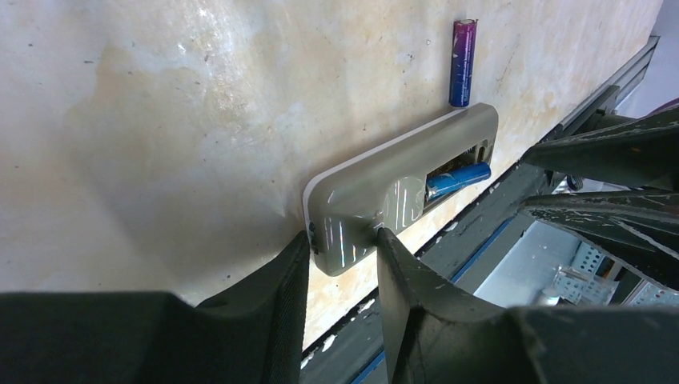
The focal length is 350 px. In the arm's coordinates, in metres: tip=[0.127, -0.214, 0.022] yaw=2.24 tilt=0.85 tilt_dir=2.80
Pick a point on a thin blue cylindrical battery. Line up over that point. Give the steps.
Thin blue cylindrical battery: at (460, 178)
Where the gripper would land: (345, 236)
Gap right in the image ≈ 0.073 m
Gap up in the image ≈ 0.010 m
Image right, in the arm's axes = (cos(yaw), sin(yaw)) = (cos(2.24), sin(2.24)) = (-0.620, 0.784)
Image up, in the arm's axes = (-sin(yaw), cos(yaw)) = (-0.784, -0.620)
Move = gap right × image right + gap up × image up = 0.073 × (-0.620, 0.784) + 0.010 × (-0.784, -0.620) = (-0.053, 0.051) m
Target = tip + move = (0.127, -0.214) + (-0.053, 0.051) = (0.074, -0.163) m
Distance to move = √((-0.053)² + 0.051²) = 0.074 m
Lined up already (within 0.02 m)? 0.074 ≥ 0.02, so no
